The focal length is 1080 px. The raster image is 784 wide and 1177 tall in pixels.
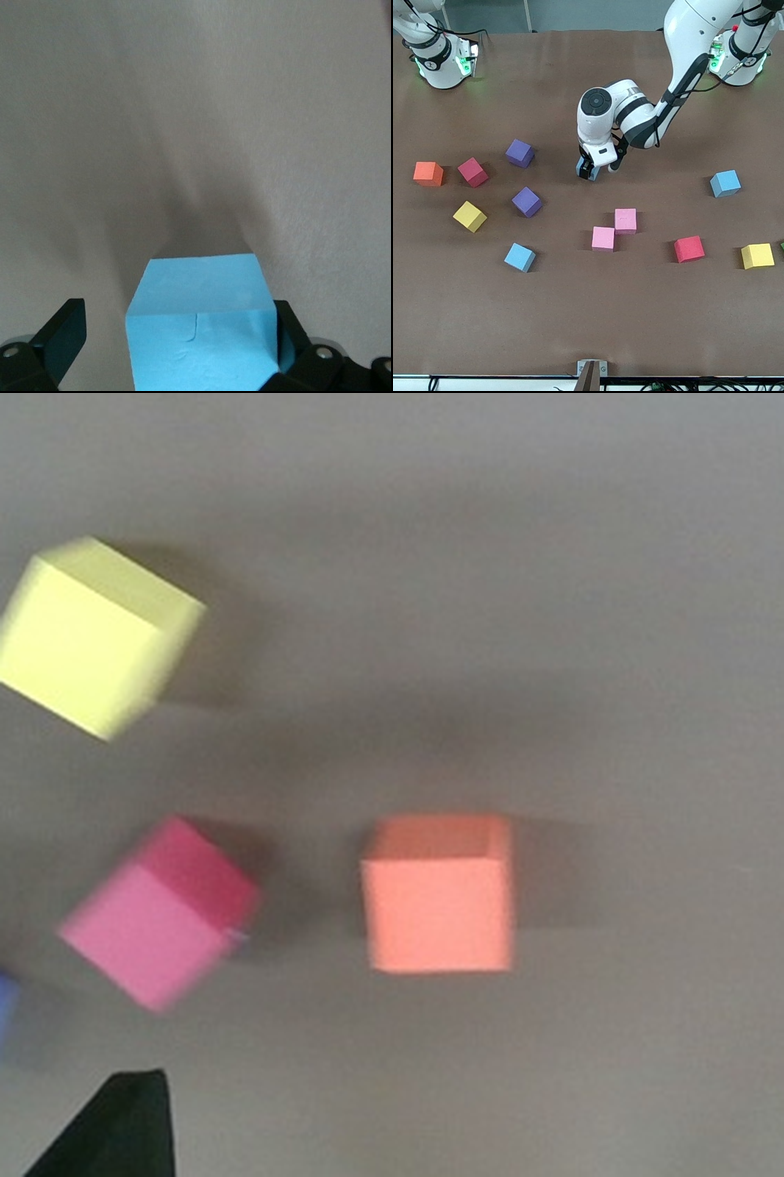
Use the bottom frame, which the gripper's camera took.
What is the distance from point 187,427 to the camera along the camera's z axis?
1.718 ft

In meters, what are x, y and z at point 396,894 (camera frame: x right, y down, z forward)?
(0.004, 0.052, 0.534)

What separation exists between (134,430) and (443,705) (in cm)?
20.0

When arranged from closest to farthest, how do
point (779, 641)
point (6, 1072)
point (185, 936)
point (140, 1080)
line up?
point (140, 1080) → point (779, 641) → point (185, 936) → point (6, 1072)

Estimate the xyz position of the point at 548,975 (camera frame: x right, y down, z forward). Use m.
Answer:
(0.089, 0.106, 0.604)

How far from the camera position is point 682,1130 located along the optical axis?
630 millimetres

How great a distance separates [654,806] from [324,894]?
0.612ft

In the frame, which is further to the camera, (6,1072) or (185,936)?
(6,1072)

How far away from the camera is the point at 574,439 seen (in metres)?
0.496

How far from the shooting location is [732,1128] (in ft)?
2.047

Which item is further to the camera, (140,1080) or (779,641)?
(779,641)

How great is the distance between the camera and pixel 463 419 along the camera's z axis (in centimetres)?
50.1

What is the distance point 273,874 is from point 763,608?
0.297 metres

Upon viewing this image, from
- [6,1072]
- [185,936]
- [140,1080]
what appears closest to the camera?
[140,1080]

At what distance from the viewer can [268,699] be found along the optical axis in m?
0.570

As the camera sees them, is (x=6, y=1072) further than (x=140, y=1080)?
Yes

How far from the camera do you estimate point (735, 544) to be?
19.75 inches

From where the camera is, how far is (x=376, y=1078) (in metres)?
0.646

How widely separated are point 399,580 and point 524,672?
0.255 ft

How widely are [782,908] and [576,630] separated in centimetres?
19.2

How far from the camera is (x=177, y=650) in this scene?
568 millimetres

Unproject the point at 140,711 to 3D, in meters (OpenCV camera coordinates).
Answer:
(-0.128, -0.040, 0.584)

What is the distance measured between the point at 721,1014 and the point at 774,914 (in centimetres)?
6.8
